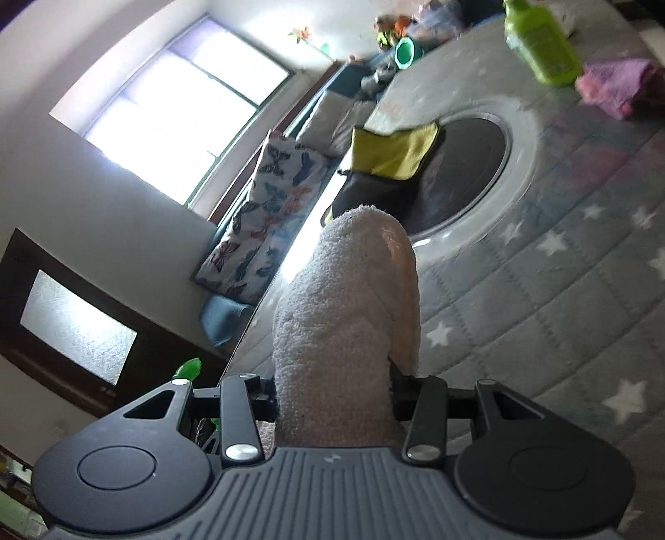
**Work out how far the towel at (348,316) is from the camera's viewpoint. Roughly is fine. Answer in a sentence.**
The depth is 0.1 m.

**Need depth of the spot at (245,175) from the camera. Roughly is fine. Tell me briefly.**
Maybe 2.2 m.

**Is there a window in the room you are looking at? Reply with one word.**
Yes

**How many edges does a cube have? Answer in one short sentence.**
A cube has twelve edges.

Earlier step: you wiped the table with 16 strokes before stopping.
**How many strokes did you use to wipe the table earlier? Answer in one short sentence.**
I used 16 strokes to wipe the table.

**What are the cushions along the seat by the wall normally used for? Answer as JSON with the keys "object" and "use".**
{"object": "cushion", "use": "making a seat more comfortable to sit or lean on"}

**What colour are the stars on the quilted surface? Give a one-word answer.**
White

